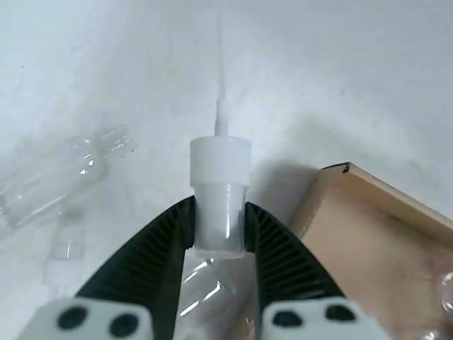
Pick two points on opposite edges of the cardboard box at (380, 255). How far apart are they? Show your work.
Actual size ≈ 11.2 cm
Opposite edges: (297, 208), (437, 287)
Apparent size = √((437 − 297)² + (287 − 208)²) = 161 px
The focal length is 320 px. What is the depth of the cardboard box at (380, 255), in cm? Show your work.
Distance from the camera = focal length × actual size / apparent size = 320 × 11.2 / 161 = 22.3 cm
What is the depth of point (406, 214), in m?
0.200
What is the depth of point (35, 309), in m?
0.219
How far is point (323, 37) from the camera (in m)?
0.229
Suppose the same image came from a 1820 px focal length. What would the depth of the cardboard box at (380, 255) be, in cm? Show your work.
Distance from the camera = focal length × actual size / apparent size = 1820 × 11.2 / 161 = 126.6 cm
